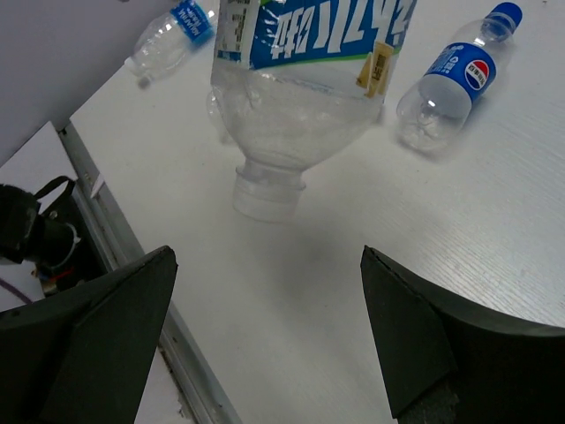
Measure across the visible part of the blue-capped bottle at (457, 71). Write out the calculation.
Real size ≈ 5.5 cm
Edges: (439, 56), (483, 92)
Apparent size = √((483 − 439)² + (92 − 56)²) = 57 px
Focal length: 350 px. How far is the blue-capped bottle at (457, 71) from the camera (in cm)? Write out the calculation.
Depth = focal length × real size / apparent size = 350 × 5.5 / 57 = 33.8 cm
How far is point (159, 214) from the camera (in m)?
0.46
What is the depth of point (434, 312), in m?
0.08
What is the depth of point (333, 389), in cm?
30.7
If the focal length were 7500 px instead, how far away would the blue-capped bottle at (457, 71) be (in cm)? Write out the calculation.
Depth = focal length × real size / apparent size = 7500 × 5.5 / 57 = 723.7 cm
